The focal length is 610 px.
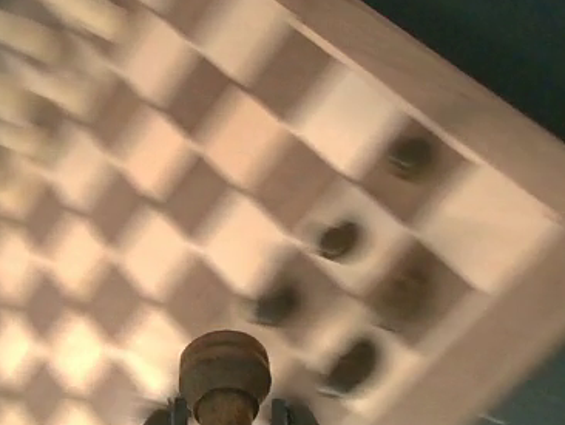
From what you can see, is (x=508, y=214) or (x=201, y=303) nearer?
(x=508, y=214)

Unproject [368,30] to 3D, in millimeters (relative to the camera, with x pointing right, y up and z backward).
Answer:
(31, 66, -226)

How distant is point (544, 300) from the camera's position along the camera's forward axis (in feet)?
0.658

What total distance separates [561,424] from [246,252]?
12.6 cm

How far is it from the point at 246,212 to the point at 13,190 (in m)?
0.127

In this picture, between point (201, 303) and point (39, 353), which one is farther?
point (39, 353)

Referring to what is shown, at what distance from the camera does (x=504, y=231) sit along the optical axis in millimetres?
206

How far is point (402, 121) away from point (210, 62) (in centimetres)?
8.3

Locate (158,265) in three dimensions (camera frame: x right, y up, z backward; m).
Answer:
(-0.053, -0.022, -0.252)

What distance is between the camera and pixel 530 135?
205 millimetres

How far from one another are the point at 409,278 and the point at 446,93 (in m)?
0.065

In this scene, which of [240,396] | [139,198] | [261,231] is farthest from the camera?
[139,198]

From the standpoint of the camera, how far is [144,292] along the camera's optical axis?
0.254 meters

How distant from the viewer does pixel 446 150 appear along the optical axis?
214 millimetres

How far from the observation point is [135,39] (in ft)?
0.868

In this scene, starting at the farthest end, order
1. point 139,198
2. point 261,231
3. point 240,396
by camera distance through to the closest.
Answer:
point 139,198 → point 261,231 → point 240,396

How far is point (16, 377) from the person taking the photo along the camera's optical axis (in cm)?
27.8

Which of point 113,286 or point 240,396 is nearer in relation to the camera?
point 240,396

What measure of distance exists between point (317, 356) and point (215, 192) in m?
0.076

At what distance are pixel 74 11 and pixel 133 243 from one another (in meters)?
0.111

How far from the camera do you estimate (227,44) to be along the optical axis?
0.810 ft

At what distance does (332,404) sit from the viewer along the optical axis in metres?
0.223

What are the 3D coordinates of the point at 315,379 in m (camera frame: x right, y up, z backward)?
(0.012, -0.062, -0.225)
